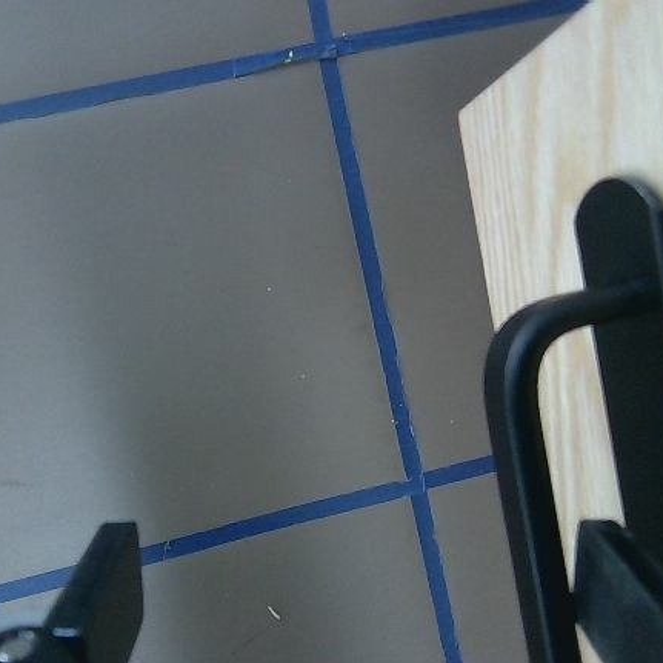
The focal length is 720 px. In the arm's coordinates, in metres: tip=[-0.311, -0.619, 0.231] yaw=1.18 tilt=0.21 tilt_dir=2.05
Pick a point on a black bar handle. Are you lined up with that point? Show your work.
Black bar handle: at (517, 508)
Spot straight below the gripper: (279, 423)
Offset right in the image ≈ 0.029 m
Offset up in the image ≈ 0.011 m (measured parallel to the ground, though from here the point appears below the landing spot)
Image right, in the arm's axes = (cos(yaw), sin(yaw)) = (cos(1.18), sin(1.18)) = (0.381, 0.925)
Image up, in the arm's axes = (-sin(yaw), cos(yaw)) = (-0.925, 0.381)
Move = offset right × image right + offset up × image up = 0.029 × (0.381, 0.925) + 0.011 × (-0.925, 0.381) = (0.001, 0.031) m
Target = tip + move = (-0.311, -0.619) + (0.001, 0.031) = (-0.310, -0.588) m
Length of the move = √(0.001² + 0.031²) = 0.031 m
Lined up (within 0.02 m)? 0.031 ≥ 0.02, so no
